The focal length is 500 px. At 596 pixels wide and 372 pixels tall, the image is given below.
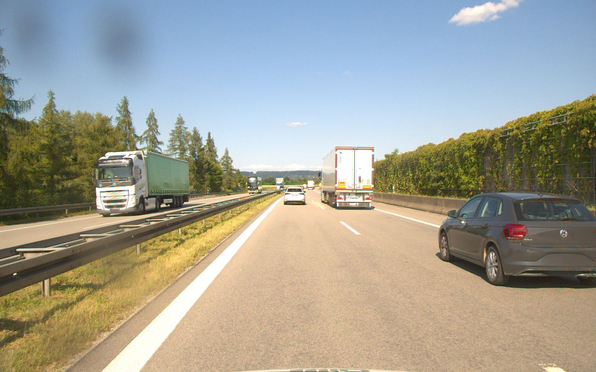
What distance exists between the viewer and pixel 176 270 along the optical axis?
29.0 feet

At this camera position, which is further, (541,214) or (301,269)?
(301,269)

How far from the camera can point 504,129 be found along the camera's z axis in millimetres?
24430

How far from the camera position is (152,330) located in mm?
5254

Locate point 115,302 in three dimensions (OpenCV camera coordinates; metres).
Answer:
(-2.37, 1.44, 6.33)

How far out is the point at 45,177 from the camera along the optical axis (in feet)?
132

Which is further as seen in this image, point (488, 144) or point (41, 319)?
point (488, 144)

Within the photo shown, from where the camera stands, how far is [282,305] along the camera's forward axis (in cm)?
650

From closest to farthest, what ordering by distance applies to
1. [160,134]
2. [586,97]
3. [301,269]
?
[301,269] → [586,97] → [160,134]

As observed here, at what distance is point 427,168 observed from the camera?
3817 cm

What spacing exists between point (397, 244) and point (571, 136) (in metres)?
10.1

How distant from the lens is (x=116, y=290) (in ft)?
22.9

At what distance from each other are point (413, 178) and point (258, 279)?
3617 centimetres

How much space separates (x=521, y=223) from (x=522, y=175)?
17415 millimetres

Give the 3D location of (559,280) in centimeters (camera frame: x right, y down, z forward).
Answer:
(338, 122, 658)

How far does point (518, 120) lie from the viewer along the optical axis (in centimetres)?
2321

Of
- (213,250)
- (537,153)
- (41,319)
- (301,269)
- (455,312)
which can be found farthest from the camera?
(537,153)

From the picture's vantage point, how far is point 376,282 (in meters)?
8.11

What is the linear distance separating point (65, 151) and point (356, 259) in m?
35.9

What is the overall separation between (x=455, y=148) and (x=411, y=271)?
77.8ft

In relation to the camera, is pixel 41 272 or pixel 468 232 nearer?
pixel 41 272

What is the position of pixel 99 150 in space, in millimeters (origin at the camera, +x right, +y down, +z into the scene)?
(-19800, -3048, 48812)

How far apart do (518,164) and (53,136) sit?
34.2m
